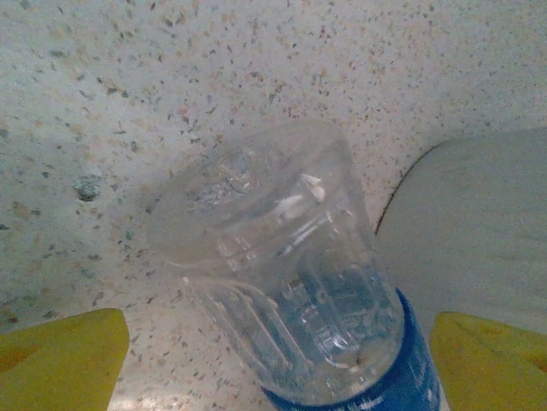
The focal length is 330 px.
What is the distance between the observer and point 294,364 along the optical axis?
9.7cm

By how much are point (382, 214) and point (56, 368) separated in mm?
168

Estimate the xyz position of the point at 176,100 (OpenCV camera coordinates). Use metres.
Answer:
(-0.035, -0.037, 0.119)

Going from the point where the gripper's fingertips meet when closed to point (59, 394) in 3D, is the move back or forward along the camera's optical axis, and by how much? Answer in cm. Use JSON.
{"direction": "back", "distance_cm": 2.6}

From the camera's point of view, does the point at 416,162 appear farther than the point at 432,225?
Yes

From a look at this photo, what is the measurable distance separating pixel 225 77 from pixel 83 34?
0.159ft

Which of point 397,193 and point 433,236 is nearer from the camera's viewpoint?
point 433,236

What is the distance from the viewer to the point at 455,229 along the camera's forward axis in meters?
0.157

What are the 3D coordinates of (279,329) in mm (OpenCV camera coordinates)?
(2, 35, 94)

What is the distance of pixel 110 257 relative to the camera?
0.110 meters

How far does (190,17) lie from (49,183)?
74 millimetres

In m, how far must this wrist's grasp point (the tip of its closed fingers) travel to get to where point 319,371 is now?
0.020

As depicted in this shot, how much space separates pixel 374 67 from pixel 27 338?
183 millimetres

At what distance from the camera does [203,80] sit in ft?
0.406

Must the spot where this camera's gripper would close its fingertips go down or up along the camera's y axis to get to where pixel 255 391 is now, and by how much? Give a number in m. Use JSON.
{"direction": "down", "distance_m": 0.049}

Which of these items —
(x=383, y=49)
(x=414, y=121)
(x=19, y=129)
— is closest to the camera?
(x=19, y=129)

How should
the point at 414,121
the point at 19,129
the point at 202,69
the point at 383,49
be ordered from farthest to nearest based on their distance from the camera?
1. the point at 414,121
2. the point at 383,49
3. the point at 202,69
4. the point at 19,129

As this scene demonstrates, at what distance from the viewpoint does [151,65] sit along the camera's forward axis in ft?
0.369

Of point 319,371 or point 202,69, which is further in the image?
point 202,69

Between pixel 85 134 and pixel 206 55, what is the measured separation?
2.03 inches

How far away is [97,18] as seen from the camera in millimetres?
102

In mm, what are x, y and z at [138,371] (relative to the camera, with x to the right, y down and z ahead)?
(-48, 59, 117)

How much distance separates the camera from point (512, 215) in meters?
0.143

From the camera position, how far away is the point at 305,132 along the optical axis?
0.476 ft

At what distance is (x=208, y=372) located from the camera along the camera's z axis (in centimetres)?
13.3

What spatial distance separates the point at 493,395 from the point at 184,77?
0.126 meters

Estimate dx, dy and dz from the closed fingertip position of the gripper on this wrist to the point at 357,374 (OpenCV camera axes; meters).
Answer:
(0.024, 0.018, 0.008)
